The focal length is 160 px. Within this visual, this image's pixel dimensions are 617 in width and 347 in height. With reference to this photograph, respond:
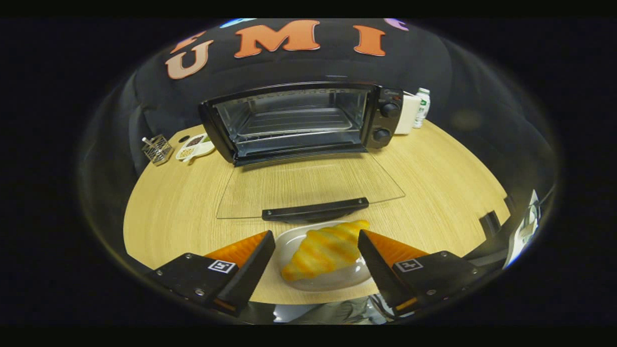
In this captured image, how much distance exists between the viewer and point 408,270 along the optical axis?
6.2cm

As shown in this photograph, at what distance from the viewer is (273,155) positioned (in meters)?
0.324

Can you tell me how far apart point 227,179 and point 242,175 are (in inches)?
1.44

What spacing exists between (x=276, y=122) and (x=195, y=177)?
250 millimetres

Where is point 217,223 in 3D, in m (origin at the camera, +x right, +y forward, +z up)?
(-0.163, 0.248, -0.099)

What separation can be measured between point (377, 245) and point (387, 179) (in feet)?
0.701

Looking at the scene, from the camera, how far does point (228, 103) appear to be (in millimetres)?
230

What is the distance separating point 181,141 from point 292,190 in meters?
0.552

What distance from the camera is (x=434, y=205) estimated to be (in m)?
0.241

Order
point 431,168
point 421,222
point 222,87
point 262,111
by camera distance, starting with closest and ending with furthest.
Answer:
point 421,222 → point 431,168 → point 262,111 → point 222,87

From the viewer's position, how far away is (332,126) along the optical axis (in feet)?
1.036

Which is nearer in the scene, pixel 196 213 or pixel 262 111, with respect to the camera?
pixel 196 213

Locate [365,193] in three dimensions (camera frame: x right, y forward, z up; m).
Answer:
(0.099, 0.271, -0.040)

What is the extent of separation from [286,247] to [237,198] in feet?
0.463

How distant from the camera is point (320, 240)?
206 mm

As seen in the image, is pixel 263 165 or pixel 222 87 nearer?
pixel 263 165

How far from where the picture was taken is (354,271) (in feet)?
0.577

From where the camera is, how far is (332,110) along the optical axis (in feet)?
1.256

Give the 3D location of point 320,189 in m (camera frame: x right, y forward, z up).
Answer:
(0.021, 0.286, -0.031)

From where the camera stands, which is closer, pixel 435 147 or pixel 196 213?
pixel 196 213

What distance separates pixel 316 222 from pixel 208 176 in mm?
278

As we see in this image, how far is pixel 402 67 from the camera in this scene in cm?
55.2

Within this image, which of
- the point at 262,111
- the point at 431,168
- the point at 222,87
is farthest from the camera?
the point at 222,87
